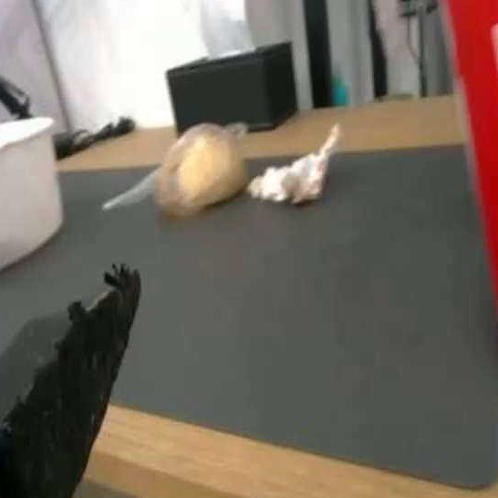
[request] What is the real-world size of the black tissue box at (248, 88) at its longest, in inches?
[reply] My estimate is 8.8 inches.
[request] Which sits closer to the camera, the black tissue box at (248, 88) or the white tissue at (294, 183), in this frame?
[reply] Should be the white tissue.
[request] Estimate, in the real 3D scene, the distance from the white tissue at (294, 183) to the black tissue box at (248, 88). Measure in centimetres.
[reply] My estimate is 35.1 centimetres.
